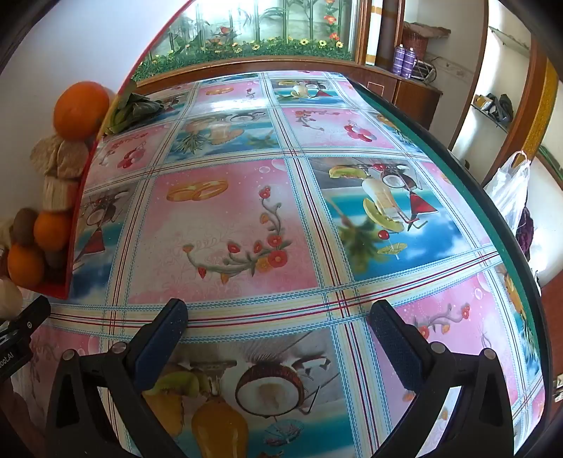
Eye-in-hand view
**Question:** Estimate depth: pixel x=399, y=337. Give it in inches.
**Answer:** Looks like 2.9in.

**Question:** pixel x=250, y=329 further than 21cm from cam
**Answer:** Nope

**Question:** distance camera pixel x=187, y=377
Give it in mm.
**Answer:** I'd say 87mm.

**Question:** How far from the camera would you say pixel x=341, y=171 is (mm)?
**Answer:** 185mm from the camera.

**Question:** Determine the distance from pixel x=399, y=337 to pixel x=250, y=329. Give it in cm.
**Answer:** Close to 7.3cm.

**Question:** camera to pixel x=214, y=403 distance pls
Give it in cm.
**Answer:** It's 8.1cm away.

